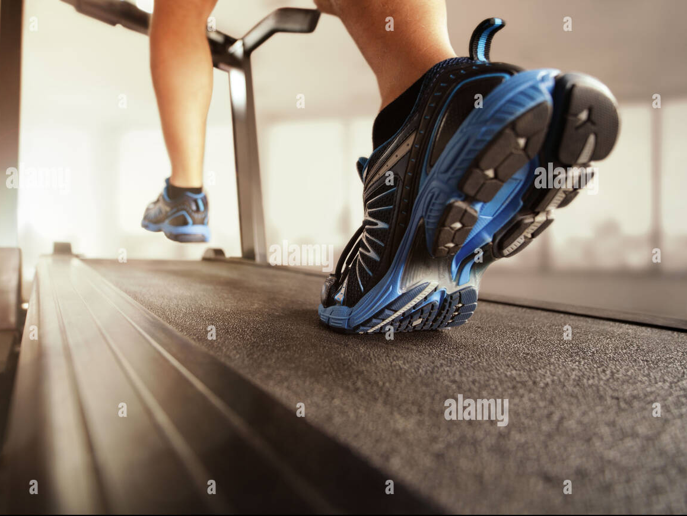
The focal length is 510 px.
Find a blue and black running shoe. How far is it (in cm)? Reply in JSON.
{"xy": [463, 187], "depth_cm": 35.3}
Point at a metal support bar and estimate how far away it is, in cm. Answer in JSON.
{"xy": [247, 164], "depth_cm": 181.2}
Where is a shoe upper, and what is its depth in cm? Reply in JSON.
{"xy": [411, 164], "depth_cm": 40.6}
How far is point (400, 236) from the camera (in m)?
0.421
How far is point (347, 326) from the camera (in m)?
0.461
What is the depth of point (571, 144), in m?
0.342
